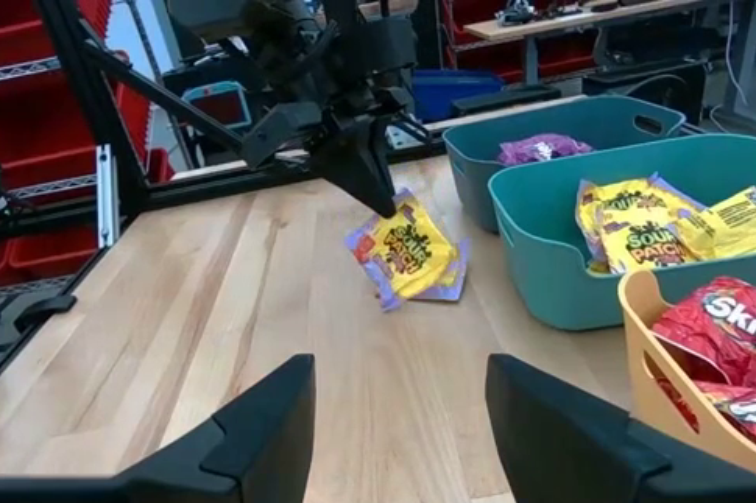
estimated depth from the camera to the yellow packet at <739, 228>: 337 millimetres.
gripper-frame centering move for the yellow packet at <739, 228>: 249 millimetres to the right; 28 millimetres down.
